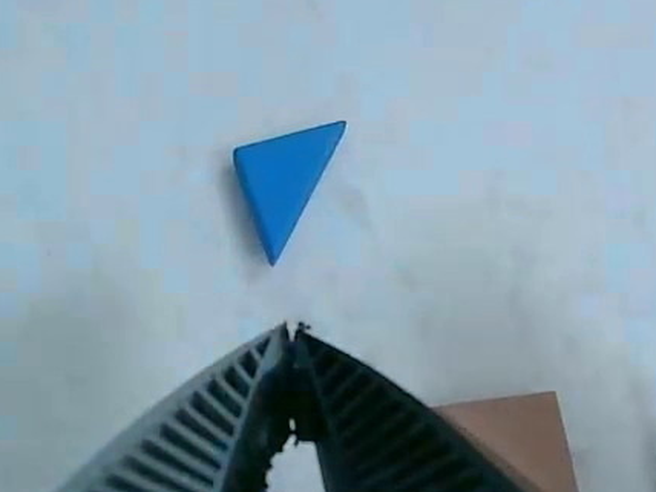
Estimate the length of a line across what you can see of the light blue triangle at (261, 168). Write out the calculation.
Physical size ≈ 2.4 cm
Opposite edges: (233, 153), (312, 195)
Size in the image = √((312 - 233)² + (195 - 153)²) = 89 px
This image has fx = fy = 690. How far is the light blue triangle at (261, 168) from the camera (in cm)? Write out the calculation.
Distance = focal length · physical size / size in the image = 690 · 2.4 / 89 = 18.6 cm
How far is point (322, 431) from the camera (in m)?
0.10
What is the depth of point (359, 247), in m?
0.19
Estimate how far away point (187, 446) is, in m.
0.09
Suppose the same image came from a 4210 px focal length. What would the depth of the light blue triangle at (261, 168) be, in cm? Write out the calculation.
Distance = focal length · physical size / size in the image = 4210 · 2.4 / 89 = 113.5 cm
